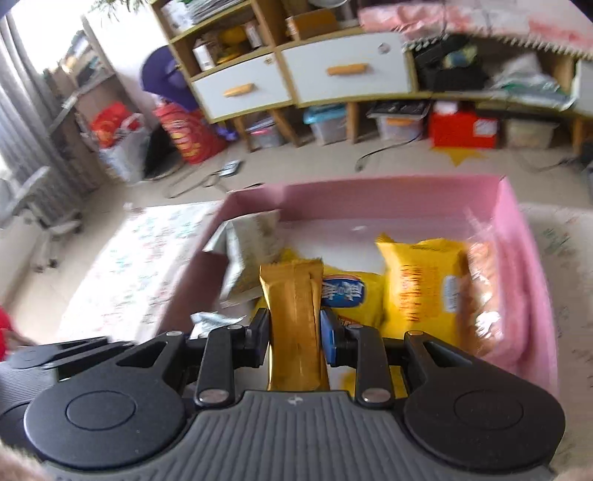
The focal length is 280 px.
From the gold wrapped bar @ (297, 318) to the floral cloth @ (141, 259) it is 30.8 cm.
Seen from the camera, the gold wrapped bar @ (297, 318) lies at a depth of 12.7 cm.
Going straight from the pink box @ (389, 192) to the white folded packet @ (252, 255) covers 13.0 cm.
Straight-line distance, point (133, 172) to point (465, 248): 169.8 cm.
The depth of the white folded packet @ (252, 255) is 21.3 cm.
